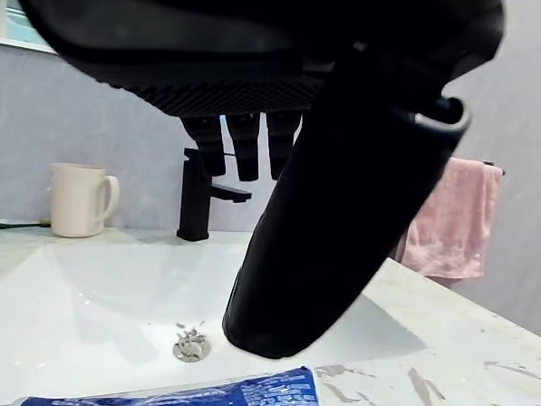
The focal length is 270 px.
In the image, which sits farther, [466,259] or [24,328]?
[466,259]

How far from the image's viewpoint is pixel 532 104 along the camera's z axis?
2.719 feet

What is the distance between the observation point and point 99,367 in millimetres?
350

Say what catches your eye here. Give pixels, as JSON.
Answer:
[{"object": "tube", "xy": [173, 405]}]

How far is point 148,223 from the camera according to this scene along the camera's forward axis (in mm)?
562

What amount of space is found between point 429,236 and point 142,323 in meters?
0.694

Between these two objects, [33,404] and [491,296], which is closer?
[33,404]

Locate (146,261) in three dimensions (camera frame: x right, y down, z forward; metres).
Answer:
(-0.208, 0.100, 0.469)

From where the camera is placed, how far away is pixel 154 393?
162 mm

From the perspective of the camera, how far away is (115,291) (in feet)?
1.468

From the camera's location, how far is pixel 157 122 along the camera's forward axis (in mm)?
542

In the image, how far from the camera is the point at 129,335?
414 millimetres

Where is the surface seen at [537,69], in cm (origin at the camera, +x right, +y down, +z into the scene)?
(83.1, -41.6, 81.7)

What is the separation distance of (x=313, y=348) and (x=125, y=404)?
0.305 metres

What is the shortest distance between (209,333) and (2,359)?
26.2 cm

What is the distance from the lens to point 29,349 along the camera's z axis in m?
0.297

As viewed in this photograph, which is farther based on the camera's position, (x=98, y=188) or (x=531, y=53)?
(x=531, y=53)

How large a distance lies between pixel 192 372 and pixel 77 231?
291mm
